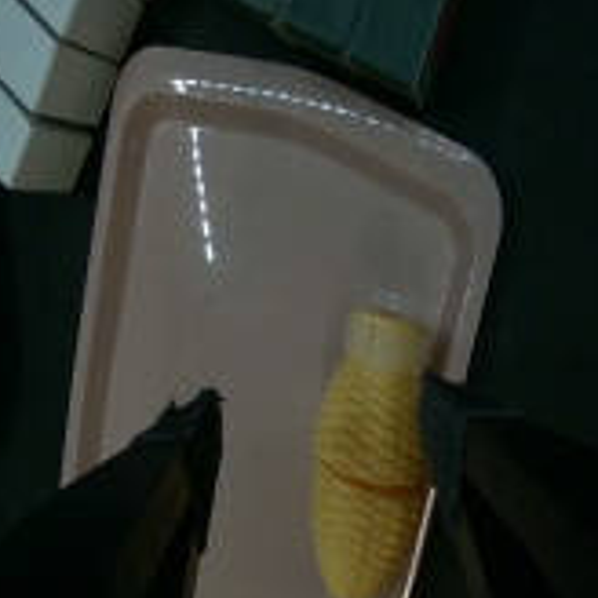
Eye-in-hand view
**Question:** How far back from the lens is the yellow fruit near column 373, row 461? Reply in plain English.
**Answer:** I'd say 18.8 centimetres.

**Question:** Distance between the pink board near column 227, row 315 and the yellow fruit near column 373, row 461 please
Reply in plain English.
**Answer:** About 6.9 centimetres.

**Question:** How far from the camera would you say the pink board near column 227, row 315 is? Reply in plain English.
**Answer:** It's about 21.7 centimetres away.

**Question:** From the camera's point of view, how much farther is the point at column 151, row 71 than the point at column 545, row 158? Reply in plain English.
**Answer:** It's 3.3 centimetres deeper.

